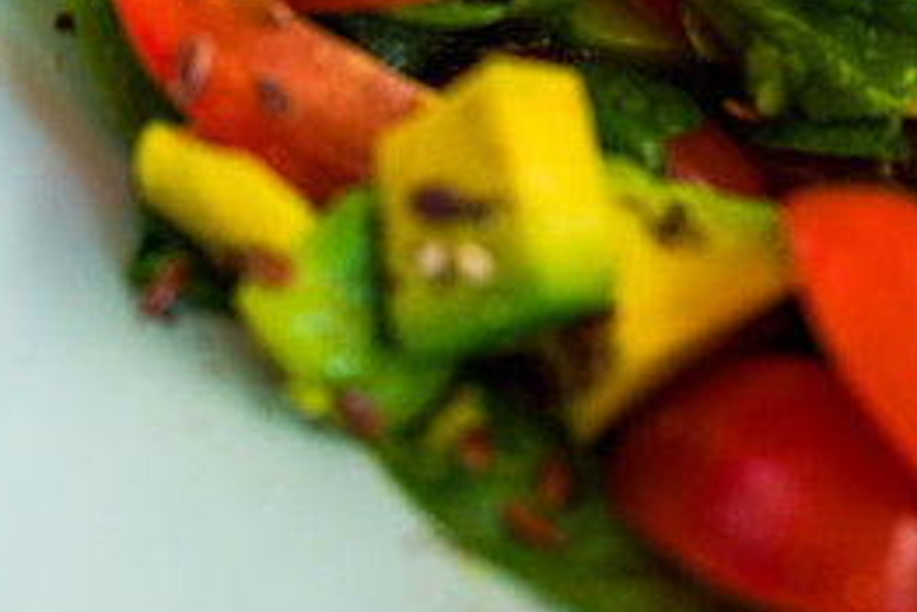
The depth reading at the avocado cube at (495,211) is 11.3 in.
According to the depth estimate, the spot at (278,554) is 11.3 in from the camera.
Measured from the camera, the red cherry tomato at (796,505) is 11.2 in away.
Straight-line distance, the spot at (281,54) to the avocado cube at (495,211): 1.1 in.
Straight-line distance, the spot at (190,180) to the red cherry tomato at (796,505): 2.0 in.
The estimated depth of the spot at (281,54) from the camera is 12.2 in.
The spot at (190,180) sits 11.7 in from the camera.
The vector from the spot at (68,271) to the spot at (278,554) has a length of 1.1 in.
